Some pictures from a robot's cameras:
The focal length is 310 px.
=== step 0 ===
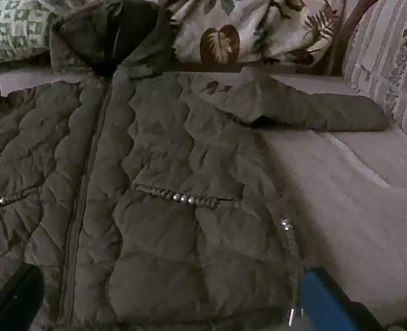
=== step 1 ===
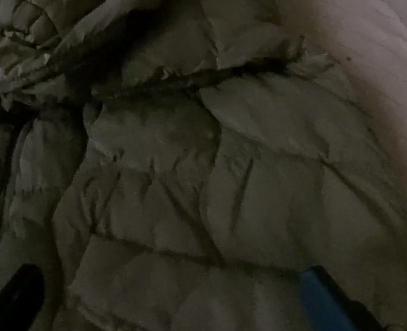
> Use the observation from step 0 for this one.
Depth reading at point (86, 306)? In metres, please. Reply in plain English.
0.285 meters.
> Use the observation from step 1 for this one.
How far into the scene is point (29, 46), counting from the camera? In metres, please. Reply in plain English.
I'd say 0.195 meters.
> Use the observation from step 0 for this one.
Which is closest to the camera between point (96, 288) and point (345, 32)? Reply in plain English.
It looks like point (96, 288) is nearer.
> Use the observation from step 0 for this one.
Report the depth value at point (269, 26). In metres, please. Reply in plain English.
Close to 0.824 meters.
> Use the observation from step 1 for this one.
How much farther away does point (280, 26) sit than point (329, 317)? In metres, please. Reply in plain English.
About 0.151 meters.
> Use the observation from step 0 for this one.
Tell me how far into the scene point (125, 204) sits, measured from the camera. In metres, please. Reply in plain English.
It's about 0.377 meters away.
